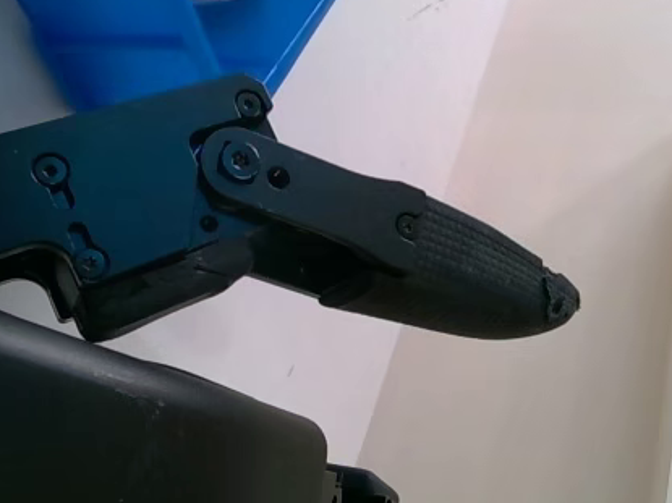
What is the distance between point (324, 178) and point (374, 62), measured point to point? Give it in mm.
roughly 383 mm
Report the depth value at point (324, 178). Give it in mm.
roughly 88 mm
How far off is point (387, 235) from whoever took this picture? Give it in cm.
roughly 9.1 cm
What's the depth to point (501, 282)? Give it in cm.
roughly 9.9 cm
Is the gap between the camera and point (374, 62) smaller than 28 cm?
no
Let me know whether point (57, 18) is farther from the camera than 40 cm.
no
